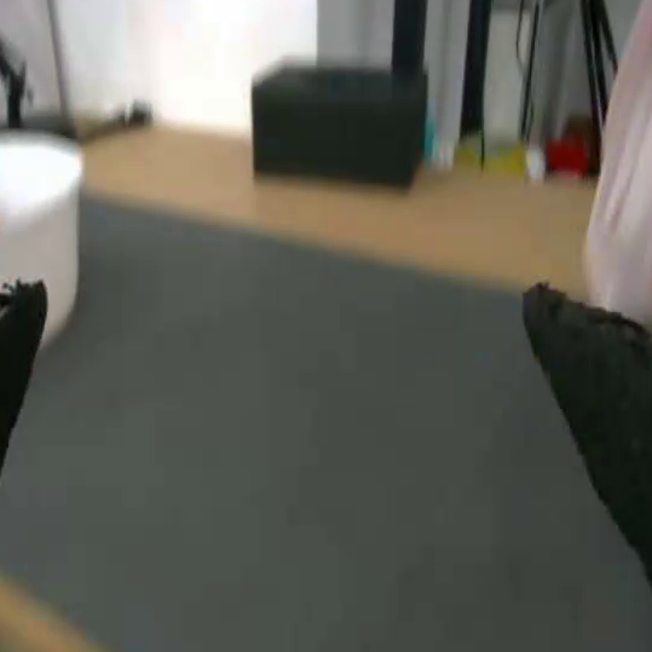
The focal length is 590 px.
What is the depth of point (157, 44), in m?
1.010
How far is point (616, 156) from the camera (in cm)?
26.4
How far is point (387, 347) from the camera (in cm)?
46.9
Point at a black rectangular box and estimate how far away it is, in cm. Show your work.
Position in the image: (332, 122)
Endpoints: (253, 118), (424, 129)
Size in pixels = sqrt((424 - 253)**2 + (129 - 118)**2) = 171 px
Actual size ~ 21.0 cm
Depth = focal length * actual size / size in pixels = 590 * 21.0 / 171 = 72.5 cm
